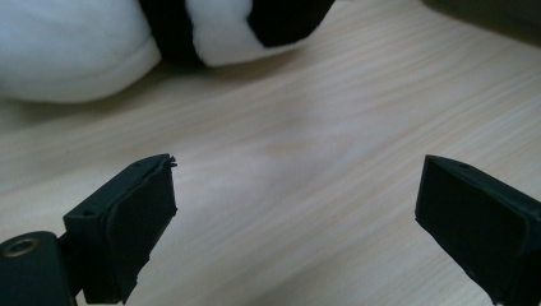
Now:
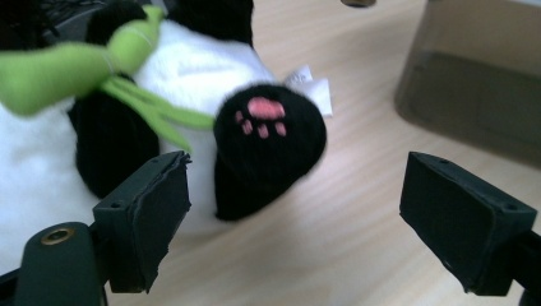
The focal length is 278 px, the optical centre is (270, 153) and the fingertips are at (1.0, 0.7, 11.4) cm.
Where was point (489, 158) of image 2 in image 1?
[514, 44]
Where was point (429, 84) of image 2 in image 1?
out of view
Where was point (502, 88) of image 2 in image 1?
out of view
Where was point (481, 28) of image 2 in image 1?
out of view
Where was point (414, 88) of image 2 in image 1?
out of view
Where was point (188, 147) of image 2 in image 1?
out of view
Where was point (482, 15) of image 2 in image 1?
out of view
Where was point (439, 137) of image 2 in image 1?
[466, 23]
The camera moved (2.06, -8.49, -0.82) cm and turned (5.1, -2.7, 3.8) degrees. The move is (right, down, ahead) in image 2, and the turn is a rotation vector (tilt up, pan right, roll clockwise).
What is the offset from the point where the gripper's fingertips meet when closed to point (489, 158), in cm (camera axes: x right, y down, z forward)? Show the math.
In image 1: (514, 44)
Lens distortion: small
Without the rotation = (514, 44) rotated by (-5.1, 2.7, -3.8) degrees = (522, 51)
Parallax in y = 51 - 158 = -107 px
Pixels from centre = 51 - 153 = -102 px
Depth = (focal length × move down - pixels from centre × move ahead) / parallax = (278 × (-8.49) - (-102) × (-0.82)) / (-107) = (-2360.22 - 83.64) / (-107) = -2443.86 / (-107) = 22.8 cm
Right of the camera ≈ 18.2 cm
Down from the camera ≈ 0.5 cm
Offset = (right, down, depth) - fingertips = (18.2, 0.5, 22.8) - (1.0, 0.7, 11.4) = (17.2, -0.2, 11.4) cm
Is that point where the fingertips would close? no
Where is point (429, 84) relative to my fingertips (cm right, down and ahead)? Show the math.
In image 1: out of view, so can't triangulate
Estimated depth ≈ 21.0 cm
Right of the camera = (x - centre x) × depth / focal length = (429 - 270) × 21.0 / 278 = 12.0 cm
Down from the camera = (y - centre y) × depth / focal length = (84 - 153) × 21.0 / 278 = -5.2 cm
Offset = (right, down, depth) - fingertips = (12.0, -5.2, 21.0) - (1.0, 0.7, 11.4) = (11.0, -5.9, 9.6) cm
Is that point where the fingertips would close? no
